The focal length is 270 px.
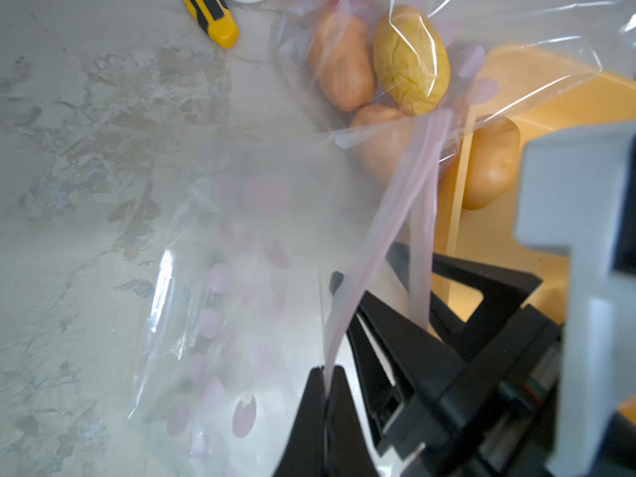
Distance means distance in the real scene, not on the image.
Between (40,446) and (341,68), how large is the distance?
41.6cm

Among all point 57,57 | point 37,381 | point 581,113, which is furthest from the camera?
point 581,113

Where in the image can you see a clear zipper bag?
(246, 247)

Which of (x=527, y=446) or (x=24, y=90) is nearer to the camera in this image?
(x=527, y=446)

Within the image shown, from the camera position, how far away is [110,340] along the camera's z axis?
257 mm

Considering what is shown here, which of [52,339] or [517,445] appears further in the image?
[52,339]

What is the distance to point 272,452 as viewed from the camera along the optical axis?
269 millimetres

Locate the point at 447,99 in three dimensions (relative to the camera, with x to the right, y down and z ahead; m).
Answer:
(0.123, -0.124, 0.246)

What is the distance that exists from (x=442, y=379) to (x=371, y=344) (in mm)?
52

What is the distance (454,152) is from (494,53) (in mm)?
102

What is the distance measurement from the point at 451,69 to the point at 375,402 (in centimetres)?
27.2

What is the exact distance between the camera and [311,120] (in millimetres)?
292

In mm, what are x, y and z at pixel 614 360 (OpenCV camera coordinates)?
(72, 28, 63)

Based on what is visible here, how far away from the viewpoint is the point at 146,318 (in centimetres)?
26.2

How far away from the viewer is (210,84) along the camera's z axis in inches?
11.20

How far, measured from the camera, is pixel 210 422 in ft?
0.861

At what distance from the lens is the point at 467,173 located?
25.4 centimetres

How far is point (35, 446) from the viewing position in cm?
24.5
